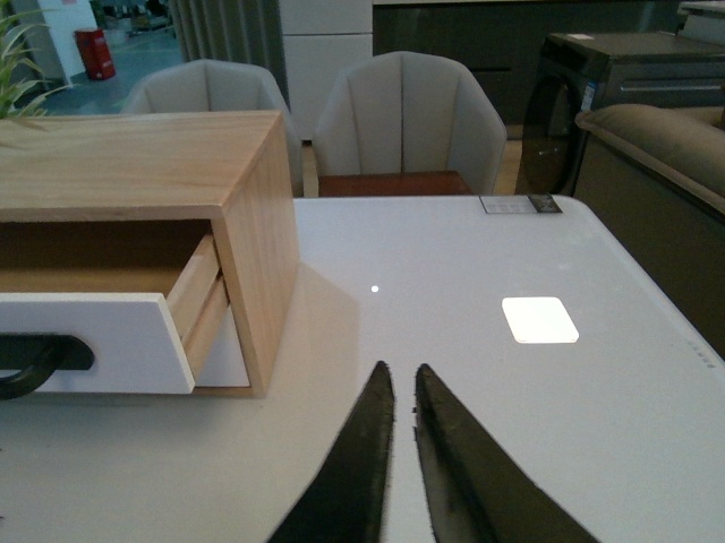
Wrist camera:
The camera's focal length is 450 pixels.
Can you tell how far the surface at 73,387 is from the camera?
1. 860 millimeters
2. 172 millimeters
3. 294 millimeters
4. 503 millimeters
3
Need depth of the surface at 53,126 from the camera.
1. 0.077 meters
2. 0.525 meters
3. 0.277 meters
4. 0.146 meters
2
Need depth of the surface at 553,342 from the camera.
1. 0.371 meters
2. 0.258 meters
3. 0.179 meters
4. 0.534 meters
4
